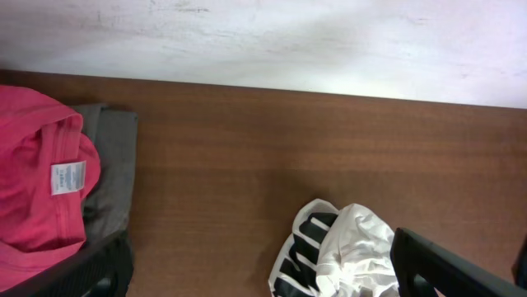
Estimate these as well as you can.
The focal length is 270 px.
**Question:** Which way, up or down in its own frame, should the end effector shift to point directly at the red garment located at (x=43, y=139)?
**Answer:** down

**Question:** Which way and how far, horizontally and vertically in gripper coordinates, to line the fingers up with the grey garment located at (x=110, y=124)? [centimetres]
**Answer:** left by 22.2 cm / down by 6.6 cm

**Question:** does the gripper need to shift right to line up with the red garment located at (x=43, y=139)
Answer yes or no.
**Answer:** no

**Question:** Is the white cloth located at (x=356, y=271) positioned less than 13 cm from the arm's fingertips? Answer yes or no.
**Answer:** no

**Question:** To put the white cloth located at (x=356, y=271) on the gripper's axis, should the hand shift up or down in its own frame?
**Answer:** down

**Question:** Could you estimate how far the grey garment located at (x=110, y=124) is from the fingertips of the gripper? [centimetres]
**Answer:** 37.0 cm

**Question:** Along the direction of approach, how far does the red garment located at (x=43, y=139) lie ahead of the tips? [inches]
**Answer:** 8.3 in

